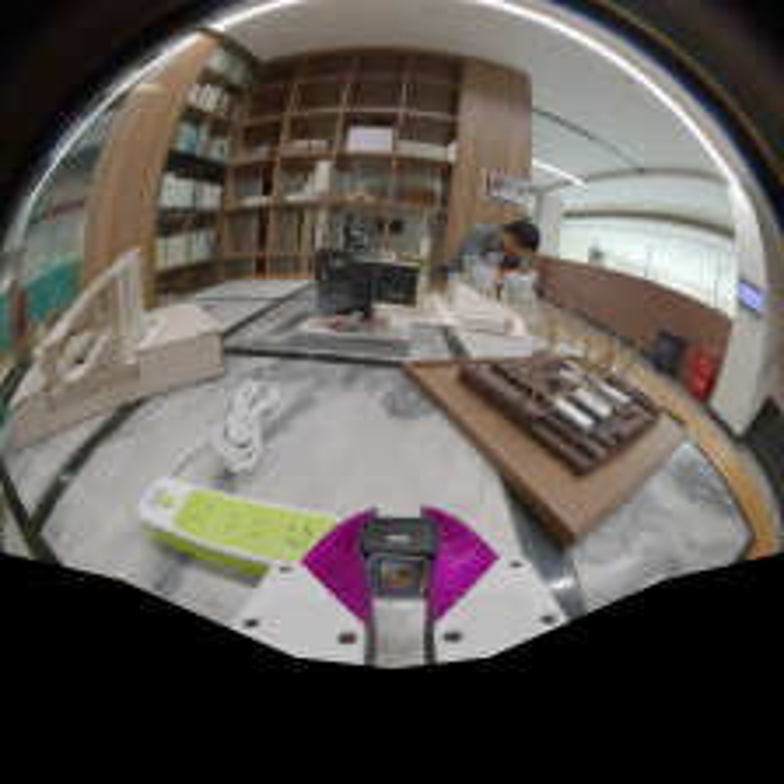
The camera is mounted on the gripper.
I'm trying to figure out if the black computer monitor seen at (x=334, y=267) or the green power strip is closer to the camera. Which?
The green power strip

